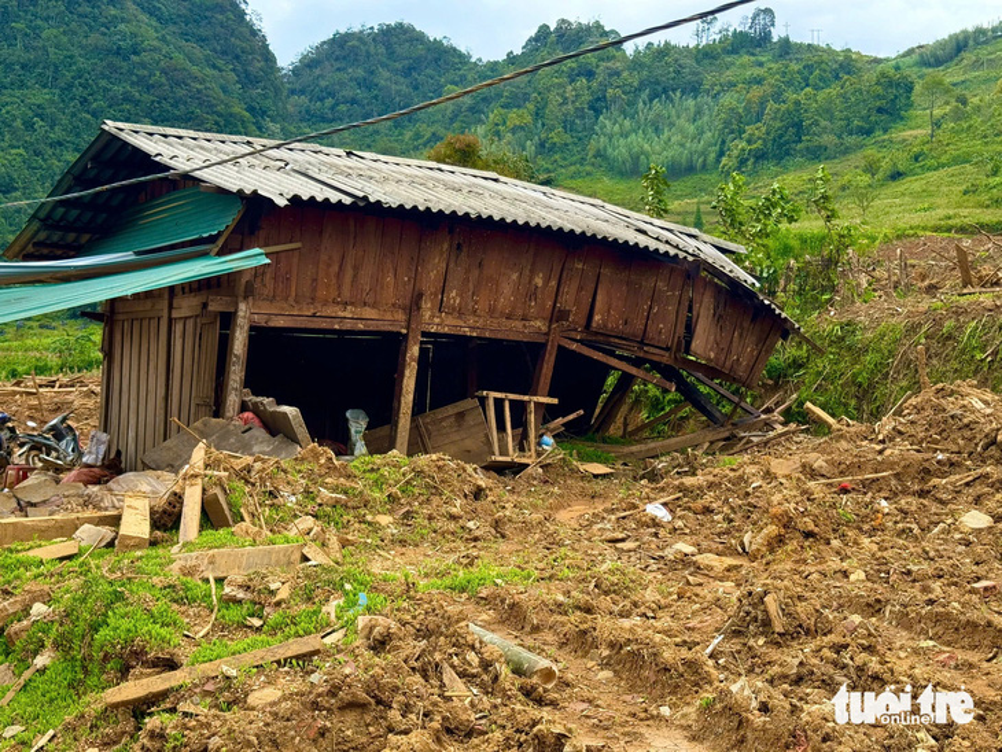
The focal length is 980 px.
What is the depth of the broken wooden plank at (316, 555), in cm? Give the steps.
Endpoints: (306, 544), (331, 565)
True size ≈ 22.2 cm
Size in the image = √((331 - 306)² + (565 - 544)²) = 33 px
Distance from the camera = focal length × true size / size in the image = 980 × 22.2 / 33 = 659.3 cm
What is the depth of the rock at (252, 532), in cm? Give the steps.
Endpoints: (233, 526), (266, 539)
True size ≈ 25.4 cm
Size in the image = √((266 - 233)² + (539 - 526)²) = 35 px
Distance from the camera = focal length × true size / size in the image = 980 × 25.4 / 35 = 711.2 cm
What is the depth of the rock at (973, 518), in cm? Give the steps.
Endpoints: (958, 522), (993, 520)
True size ≈ 28.9 cm
Size in the image = √((993 - 958)² + (522 - 520)²) = 35 px
Distance from the camera = focal length × true size / size in the image = 980 × 28.9 / 35 = 809.2 cm
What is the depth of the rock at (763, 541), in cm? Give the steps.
Endpoints: (749, 556), (782, 528)
True size ≈ 35.4 cm
Size in the image = √((782 - 749)² + (556 - 528)²) = 43 px
Distance from the camera = focal length × true size / size in the image = 980 × 35.4 / 43 = 806.8 cm
